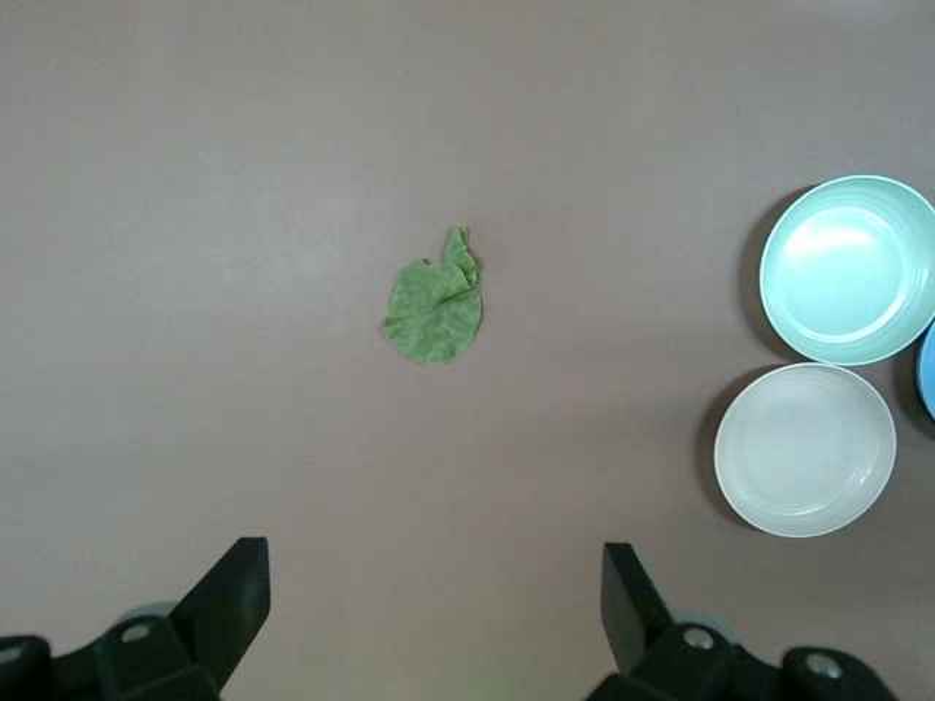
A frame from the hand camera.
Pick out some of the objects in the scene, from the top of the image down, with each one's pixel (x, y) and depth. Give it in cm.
mint green plate: [848, 270], 60.8 cm
green leaf: [434, 314], 62.3 cm
white plate: [804, 450], 63.3 cm

